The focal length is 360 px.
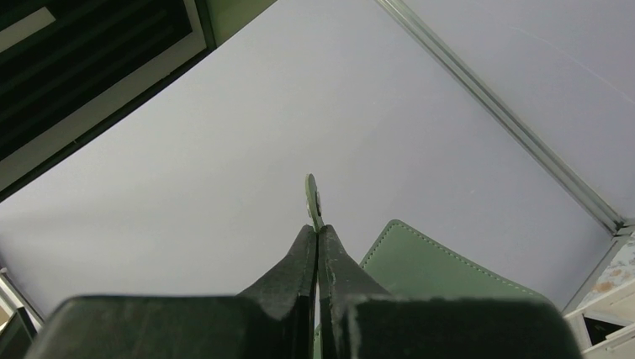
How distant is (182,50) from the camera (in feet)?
8.153

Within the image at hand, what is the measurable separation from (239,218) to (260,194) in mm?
65

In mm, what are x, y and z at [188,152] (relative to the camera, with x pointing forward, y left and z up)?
(770, 272, 56)

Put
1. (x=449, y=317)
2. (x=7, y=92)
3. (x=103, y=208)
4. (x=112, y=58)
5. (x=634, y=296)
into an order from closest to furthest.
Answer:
(x=449, y=317)
(x=634, y=296)
(x=103, y=208)
(x=7, y=92)
(x=112, y=58)

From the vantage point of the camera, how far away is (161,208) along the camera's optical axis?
0.738 meters

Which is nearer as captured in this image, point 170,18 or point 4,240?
point 4,240

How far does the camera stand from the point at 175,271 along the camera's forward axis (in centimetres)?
71.4

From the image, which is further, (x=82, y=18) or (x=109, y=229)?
(x=82, y=18)

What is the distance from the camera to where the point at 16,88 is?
202.7 cm

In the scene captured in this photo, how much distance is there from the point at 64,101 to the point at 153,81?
1.760 ft

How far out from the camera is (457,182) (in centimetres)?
82.8

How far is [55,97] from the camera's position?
219.2 centimetres

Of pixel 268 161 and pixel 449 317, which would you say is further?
pixel 268 161

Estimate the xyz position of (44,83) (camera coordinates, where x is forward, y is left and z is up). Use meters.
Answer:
(2.110, 1.585, 0.555)

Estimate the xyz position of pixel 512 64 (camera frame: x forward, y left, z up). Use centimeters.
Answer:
(76.9, -41.3, 24.4)

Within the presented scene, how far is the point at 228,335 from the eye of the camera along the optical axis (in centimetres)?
3.2

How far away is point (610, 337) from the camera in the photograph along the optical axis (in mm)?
493

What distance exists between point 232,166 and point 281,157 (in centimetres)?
10.5

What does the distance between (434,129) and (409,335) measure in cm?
86.9

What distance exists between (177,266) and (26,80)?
2.023 meters

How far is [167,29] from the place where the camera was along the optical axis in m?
2.417

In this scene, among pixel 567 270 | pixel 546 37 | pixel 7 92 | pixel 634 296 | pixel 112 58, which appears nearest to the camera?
pixel 634 296

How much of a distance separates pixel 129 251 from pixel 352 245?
0.448 m
